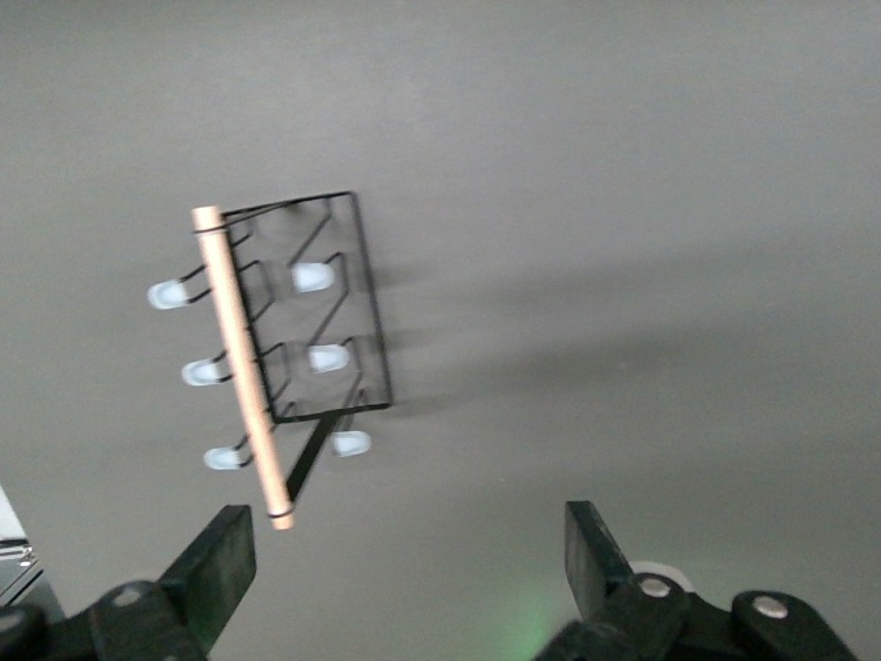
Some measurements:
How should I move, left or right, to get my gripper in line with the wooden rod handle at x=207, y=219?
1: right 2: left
2
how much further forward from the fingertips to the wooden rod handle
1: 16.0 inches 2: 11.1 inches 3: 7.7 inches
3
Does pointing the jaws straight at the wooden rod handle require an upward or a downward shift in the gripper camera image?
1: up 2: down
1
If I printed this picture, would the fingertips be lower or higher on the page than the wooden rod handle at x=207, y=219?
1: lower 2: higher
1
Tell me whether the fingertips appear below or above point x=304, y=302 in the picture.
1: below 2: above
1
